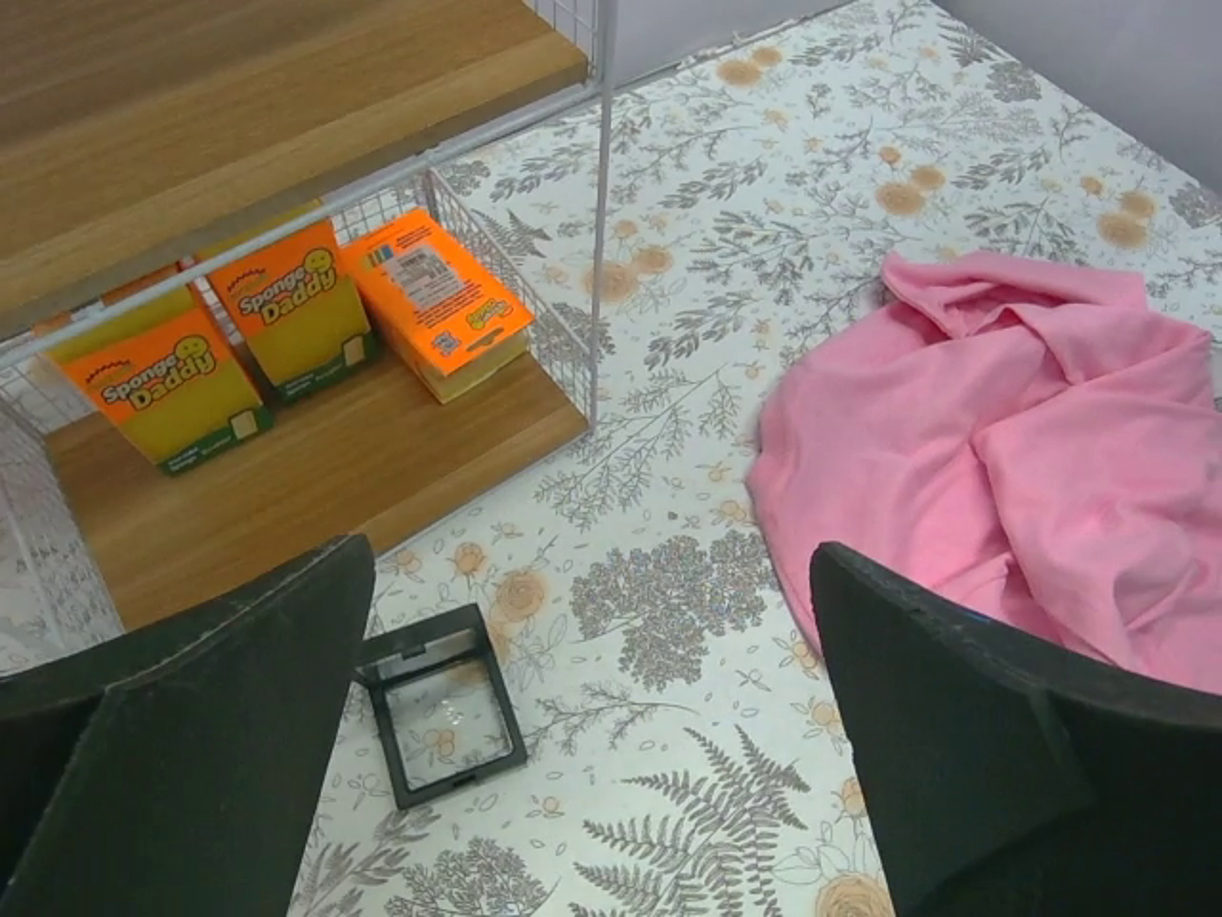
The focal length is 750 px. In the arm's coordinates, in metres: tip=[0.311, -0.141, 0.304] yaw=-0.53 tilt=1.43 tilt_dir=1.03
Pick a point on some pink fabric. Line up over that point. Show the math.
Pink fabric: pixel (1007, 434)
Where the gripper would land: (569, 784)
Offset right in the picture ≈ 0.282 m
Offset up in the picture ≈ 0.213 m
Picture right, in the arm's axes = (cos(yaw), sin(yaw)) = (cos(-0.53), sin(-0.53)) = (0.863, -0.506)
Picture up, in the arm's axes = (-sin(yaw), cos(yaw)) = (0.506, 0.863)
Move = offset right × picture right + offset up × picture up = 0.282 × (0.863, -0.506) + 0.213 × (0.506, 0.863) = (0.351, 0.041) m
New position = tip + move = (0.311, -0.141) + (0.351, 0.041) = (0.662, -0.100) m
Distance to move = √(0.351² + 0.041²) = 0.353 m
Lined up before the move (within 0.02 m)? 0.353 ≥ 0.02, so no
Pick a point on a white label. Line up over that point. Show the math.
White label: pixel (422, 276)
Where the gripper would land: (569, 784)
Offset right in the picture ≈ -0.102 m
Offset up in the picture ≈ 0.290 m
Picture right, in the arm's axes = (cos(yaw), sin(yaw)) = (cos(-0.53), sin(-0.53)) = (0.863, -0.506)
Picture up, in the arm's axes = (-sin(yaw), cos(yaw)) = (0.506, 0.863)
Move = offset right × picture right + offset up × picture up = -0.102 × (0.863, -0.506) + 0.290 × (0.506, 0.863) = (0.059, 0.302) m
New position = tip + move = (0.311, -0.141) + (0.059, 0.302) = (0.370, 0.161) m
Distance to move = √(0.059² + 0.302²) = 0.308 m
Lined up before the move (within 0.02 m)? 0.308 ≥ 0.02, so no
